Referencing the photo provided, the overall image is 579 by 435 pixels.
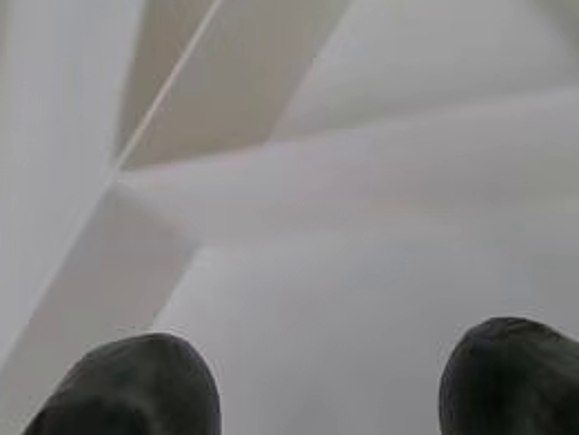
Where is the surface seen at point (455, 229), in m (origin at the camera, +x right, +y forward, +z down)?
(0.025, 0.138, 0.002)

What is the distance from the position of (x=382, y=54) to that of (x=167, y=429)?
102 millimetres

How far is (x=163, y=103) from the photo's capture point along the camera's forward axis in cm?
16.3

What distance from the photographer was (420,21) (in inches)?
6.42

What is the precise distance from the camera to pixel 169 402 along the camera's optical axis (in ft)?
0.266

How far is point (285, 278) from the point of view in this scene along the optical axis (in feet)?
0.487

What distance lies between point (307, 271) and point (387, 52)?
4.4 centimetres

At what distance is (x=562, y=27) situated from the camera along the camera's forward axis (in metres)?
0.145

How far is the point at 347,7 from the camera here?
0.172 metres

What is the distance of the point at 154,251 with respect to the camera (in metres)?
0.158

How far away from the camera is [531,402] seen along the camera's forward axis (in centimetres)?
8.0

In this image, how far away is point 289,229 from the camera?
15.1cm

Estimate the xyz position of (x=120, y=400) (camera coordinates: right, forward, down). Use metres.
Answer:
(-0.015, 0.075, 0.016)

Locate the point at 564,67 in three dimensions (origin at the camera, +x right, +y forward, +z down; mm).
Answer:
(42, 142, -23)

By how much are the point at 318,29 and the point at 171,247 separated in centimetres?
4.9
